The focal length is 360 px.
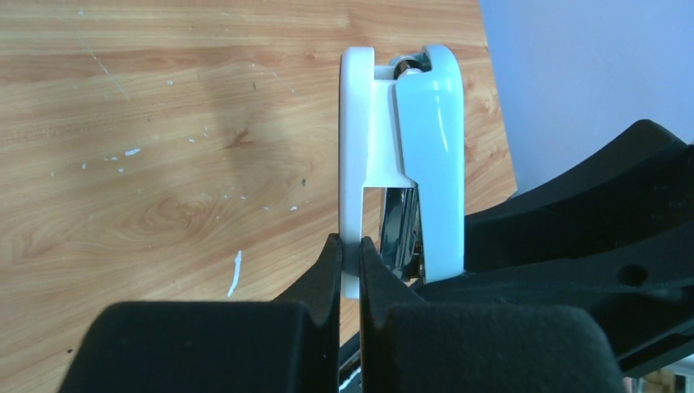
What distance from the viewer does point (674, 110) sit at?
0.502 metres

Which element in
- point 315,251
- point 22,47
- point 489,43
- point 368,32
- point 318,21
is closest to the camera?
point 22,47

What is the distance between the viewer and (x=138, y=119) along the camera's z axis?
22.5 centimetres

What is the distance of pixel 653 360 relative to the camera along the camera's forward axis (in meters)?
0.135

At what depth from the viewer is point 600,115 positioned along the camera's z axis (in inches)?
22.17

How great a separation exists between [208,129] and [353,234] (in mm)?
172

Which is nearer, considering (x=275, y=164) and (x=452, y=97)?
(x=452, y=97)

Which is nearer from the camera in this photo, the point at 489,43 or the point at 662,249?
the point at 662,249

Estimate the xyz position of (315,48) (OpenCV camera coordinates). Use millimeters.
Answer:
(-29, -138, 331)

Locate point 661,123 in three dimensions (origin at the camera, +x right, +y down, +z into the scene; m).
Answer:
(0.471, -0.109, 0.516)

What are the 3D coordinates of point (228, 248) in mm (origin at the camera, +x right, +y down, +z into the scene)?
(-86, 38, 260)

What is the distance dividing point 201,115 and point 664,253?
0.862ft

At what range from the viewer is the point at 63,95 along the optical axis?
0.655ft

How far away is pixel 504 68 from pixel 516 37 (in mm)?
53

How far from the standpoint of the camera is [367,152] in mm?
117

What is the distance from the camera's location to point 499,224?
16.4 cm

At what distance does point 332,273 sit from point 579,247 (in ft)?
0.443

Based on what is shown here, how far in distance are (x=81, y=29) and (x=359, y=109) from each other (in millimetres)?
198

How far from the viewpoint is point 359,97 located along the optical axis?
110 millimetres

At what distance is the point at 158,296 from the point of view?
22.5 cm

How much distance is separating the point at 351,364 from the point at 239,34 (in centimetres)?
30.7

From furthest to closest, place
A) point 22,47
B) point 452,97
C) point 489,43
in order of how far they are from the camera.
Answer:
point 489,43 → point 22,47 → point 452,97

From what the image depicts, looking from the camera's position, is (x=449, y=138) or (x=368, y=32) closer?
(x=449, y=138)
